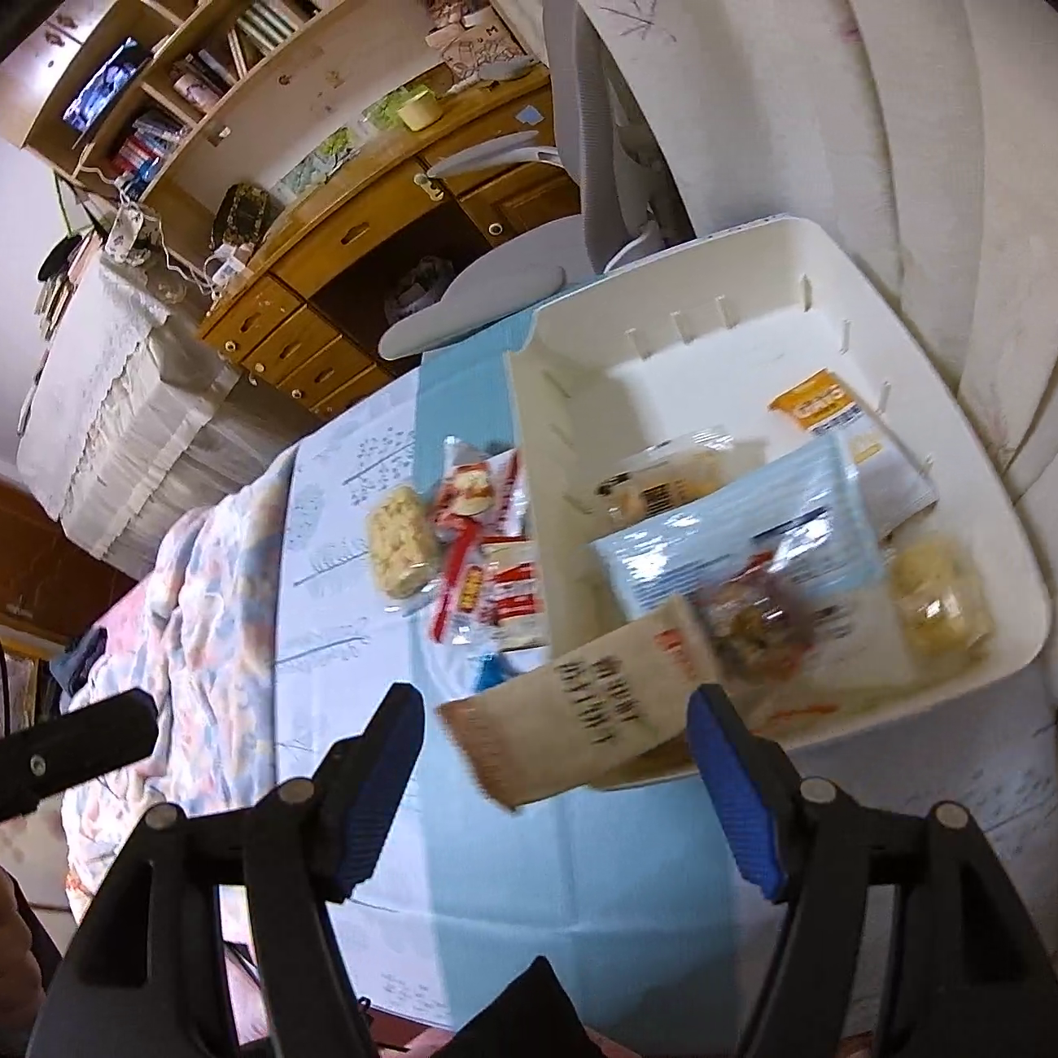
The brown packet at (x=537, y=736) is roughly 2 inches across.
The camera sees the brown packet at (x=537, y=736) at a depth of 9 inches.
